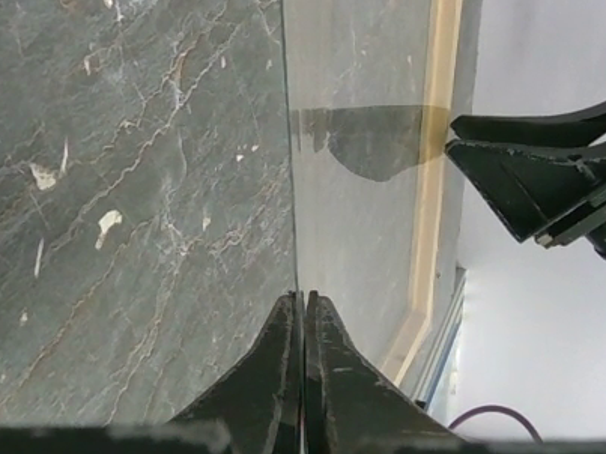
<question>Compute the depth of the spot at pixel (572, 21) in camera coordinates. In cm, please.</question>
<answer>Approximately 60.0 cm</answer>
<question>what depth is the spot at pixel (218, 149) at
In cm, please.</question>
<answer>Approximately 20.1 cm</answer>
<question>Depth of the spot at pixel (11, 235) from the viewer? In cm, please.</question>
<answer>Approximately 13.2 cm</answer>
<question>Say the depth of the spot at pixel (507, 136). In cm, please.</question>
<answer>Approximately 45.7 cm</answer>
<question>Is the spot at pixel (208, 98) more remote from the camera than the spot at pixel (573, 224)?</question>
<answer>No</answer>
